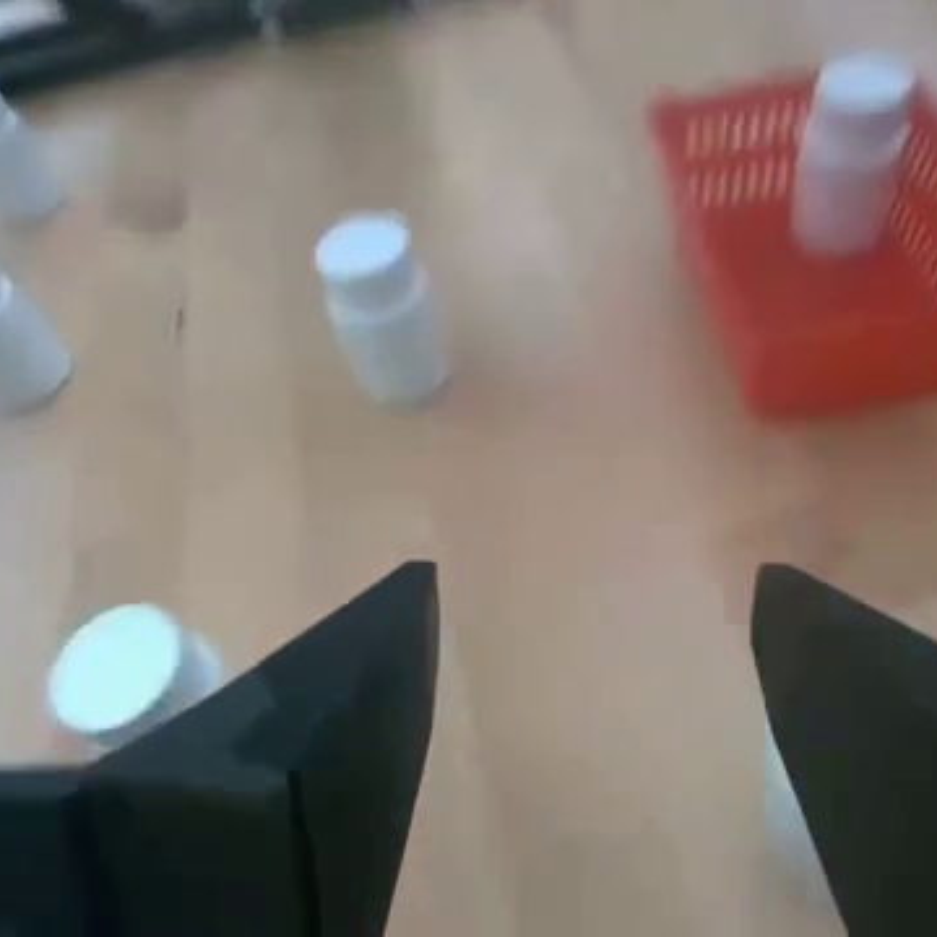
lateral and vertical TCP move to the basket near x=870, y=329: right 10.7 cm; up 0.2 cm
finger-to-bottle near x=855, y=141 gap: 29.6 cm
approach-axis distance from fingertips to the basket near x=870, y=329: 18.0 cm
